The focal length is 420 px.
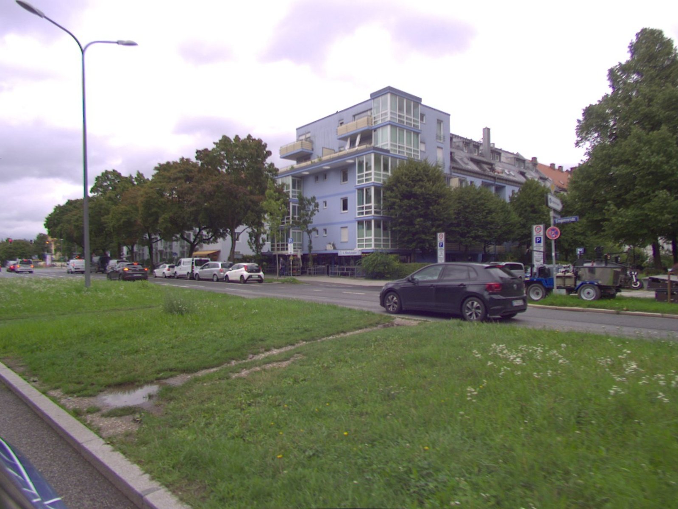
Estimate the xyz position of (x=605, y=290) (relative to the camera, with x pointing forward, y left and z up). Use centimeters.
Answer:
(1400, -901, -119)

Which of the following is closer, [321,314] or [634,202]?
[321,314]

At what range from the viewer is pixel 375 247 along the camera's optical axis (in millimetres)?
35820

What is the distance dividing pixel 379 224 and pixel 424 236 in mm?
5068

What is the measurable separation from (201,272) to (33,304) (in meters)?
23.7

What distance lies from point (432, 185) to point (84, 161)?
24.5 metres

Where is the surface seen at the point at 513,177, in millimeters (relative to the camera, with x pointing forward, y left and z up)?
(53559, -22410, 9541)

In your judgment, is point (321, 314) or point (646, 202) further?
point (646, 202)

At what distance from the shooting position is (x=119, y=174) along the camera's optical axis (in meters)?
66.6

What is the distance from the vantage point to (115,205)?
59.8 m

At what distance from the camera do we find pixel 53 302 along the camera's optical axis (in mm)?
13095

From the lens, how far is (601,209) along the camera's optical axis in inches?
1122

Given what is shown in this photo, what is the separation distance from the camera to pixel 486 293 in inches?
370

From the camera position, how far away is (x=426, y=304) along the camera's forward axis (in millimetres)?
10687

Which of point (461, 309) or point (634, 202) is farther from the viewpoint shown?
point (634, 202)

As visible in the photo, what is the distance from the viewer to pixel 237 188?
121 ft

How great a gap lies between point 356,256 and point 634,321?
98.0 ft

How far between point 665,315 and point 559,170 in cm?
7231

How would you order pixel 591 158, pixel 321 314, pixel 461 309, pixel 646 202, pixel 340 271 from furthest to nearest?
pixel 340 271 > pixel 591 158 > pixel 646 202 > pixel 321 314 > pixel 461 309

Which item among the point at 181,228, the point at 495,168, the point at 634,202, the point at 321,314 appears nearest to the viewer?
the point at 321,314

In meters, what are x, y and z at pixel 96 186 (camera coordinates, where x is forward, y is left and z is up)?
(65.24, 36.66, 9.99)

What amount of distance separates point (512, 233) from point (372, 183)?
1743 centimetres

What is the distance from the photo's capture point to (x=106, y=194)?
64149 mm
